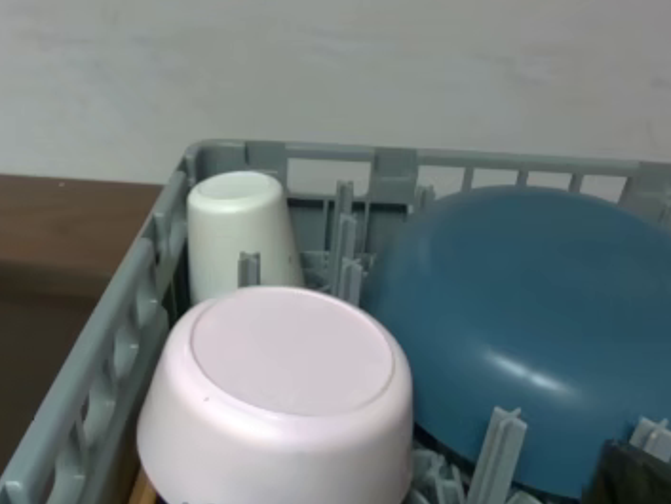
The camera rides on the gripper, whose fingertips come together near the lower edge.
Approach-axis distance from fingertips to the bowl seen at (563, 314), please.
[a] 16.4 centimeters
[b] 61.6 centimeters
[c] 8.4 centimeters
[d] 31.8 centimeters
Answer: a
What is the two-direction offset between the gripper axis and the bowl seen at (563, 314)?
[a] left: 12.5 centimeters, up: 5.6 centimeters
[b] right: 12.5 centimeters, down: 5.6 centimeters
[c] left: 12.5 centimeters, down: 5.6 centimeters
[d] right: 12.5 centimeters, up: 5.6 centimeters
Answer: b
